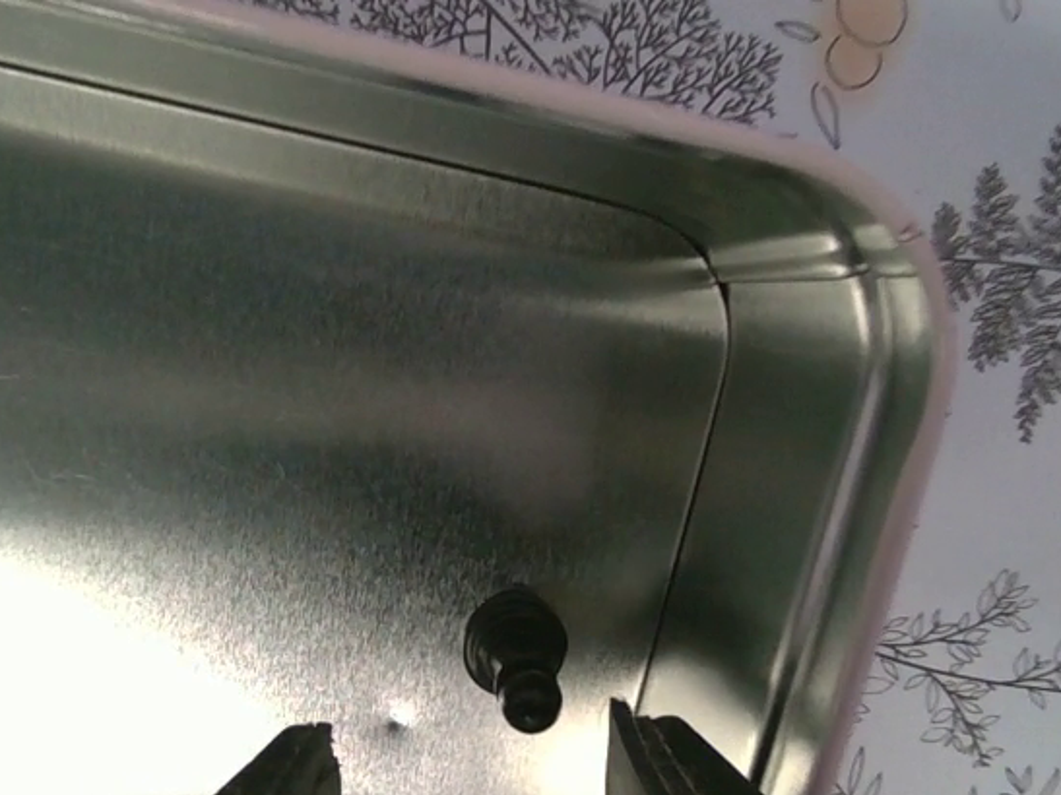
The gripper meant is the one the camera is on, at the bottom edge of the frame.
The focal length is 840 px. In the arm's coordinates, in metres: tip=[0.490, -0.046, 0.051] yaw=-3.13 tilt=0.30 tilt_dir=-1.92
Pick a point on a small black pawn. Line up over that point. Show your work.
Small black pawn: pixel (514, 629)
Going straight down, the gripper lands at: (472, 667)
Gap right in the picture ≈ 0.006 m
Gap up in the picture ≈ 0.005 m
Picture right, in the arm's axes = (cos(yaw), sin(yaw)) = (cos(-3.13), sin(-3.13)) = (-1.000, -0.012)
Picture up, in the arm's axes = (-sin(yaw), cos(yaw)) = (0.012, -1.000)
Move = gap right · picture right + gap up · picture up = 0.006 · (-1.000, -0.012) + 0.005 · (0.012, -1.000) = (-0.006, -0.005) m
New position = tip + move = (0.490, -0.046) + (-0.006, -0.005) = (0.484, -0.051) m
Distance to move = √((-0.006)² + (-0.005)²) = 0.008 m
Lined up before moving (within 0.02 m)? 0.008 < 0.02, so yes
